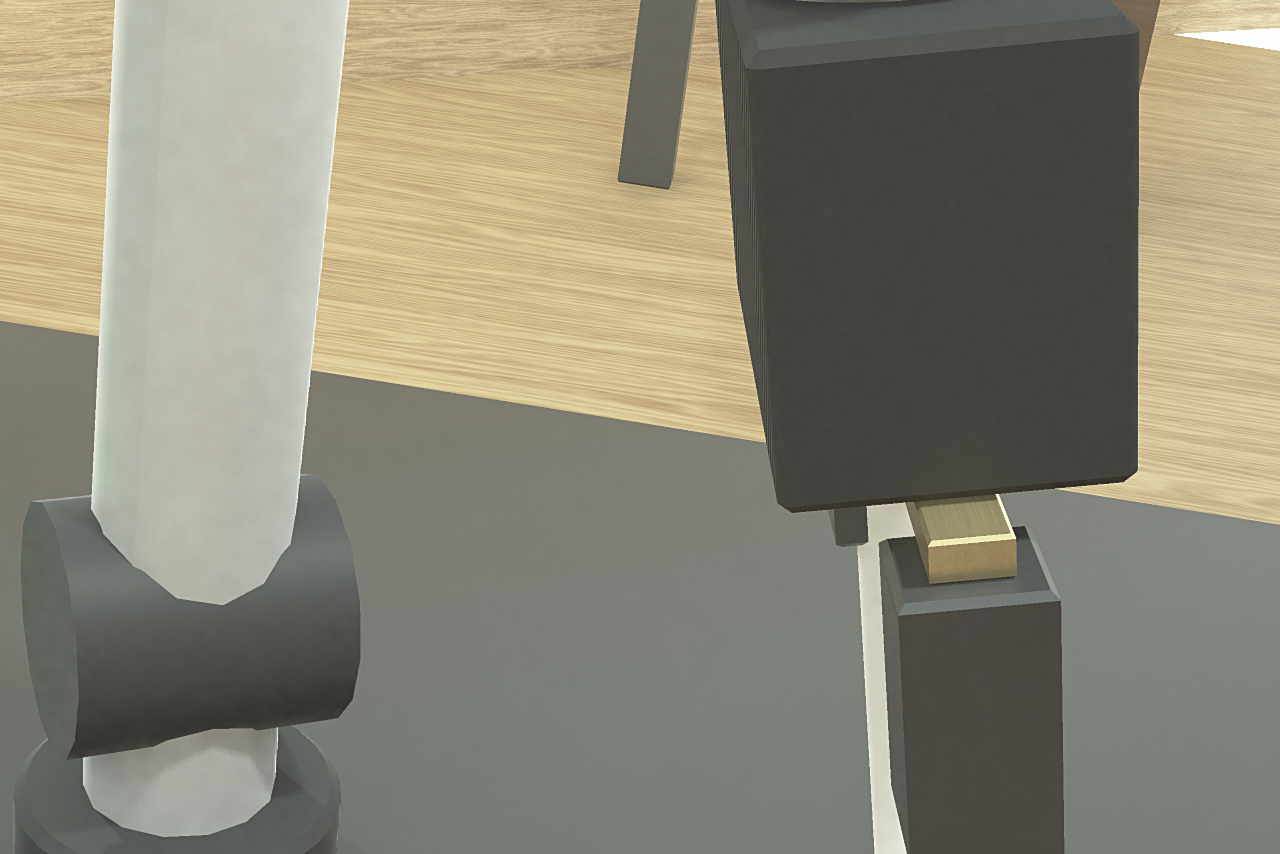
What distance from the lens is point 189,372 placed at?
678 millimetres

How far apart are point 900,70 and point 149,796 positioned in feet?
1.898

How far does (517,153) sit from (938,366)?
358.7cm

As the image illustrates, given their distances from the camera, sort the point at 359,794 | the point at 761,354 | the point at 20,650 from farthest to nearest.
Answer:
1. the point at 20,650
2. the point at 359,794
3. the point at 761,354

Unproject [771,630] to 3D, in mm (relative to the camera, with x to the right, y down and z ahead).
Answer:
(61, 95, 1017)

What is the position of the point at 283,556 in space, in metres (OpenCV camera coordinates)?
(-0.121, 0.044, 0.740)

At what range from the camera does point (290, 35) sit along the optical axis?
0.630m

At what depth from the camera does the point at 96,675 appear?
710 millimetres

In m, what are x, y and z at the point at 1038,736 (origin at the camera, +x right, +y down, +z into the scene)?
(0.048, 0.038, 0.264)

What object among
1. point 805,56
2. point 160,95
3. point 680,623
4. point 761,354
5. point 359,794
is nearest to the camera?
point 805,56

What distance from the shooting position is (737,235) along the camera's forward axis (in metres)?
0.316

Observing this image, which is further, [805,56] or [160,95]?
[160,95]

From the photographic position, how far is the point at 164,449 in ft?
2.276

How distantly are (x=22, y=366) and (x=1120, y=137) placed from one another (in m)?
0.999

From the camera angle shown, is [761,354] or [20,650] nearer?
[761,354]

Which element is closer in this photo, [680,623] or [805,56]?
[805,56]

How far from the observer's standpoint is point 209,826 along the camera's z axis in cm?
76.8

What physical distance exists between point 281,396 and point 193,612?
0.082 m

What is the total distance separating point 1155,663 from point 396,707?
366 mm

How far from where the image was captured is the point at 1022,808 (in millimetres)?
269

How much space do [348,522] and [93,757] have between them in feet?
0.998

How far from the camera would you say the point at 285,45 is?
2.070 ft

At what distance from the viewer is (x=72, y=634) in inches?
27.90
